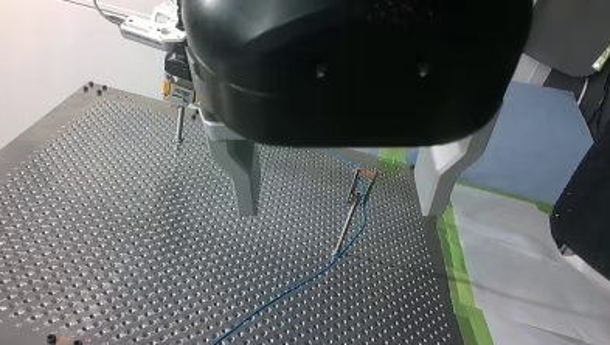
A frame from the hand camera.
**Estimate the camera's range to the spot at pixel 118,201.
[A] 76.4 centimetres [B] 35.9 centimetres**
A

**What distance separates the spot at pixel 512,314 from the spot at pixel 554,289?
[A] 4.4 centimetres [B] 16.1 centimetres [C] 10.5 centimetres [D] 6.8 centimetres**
B

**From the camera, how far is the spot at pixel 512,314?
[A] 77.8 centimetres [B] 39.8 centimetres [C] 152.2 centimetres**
A

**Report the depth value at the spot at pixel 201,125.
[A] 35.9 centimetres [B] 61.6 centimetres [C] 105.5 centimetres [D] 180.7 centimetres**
C

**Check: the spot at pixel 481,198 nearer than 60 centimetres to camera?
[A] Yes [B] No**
B

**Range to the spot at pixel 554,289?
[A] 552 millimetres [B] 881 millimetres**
B

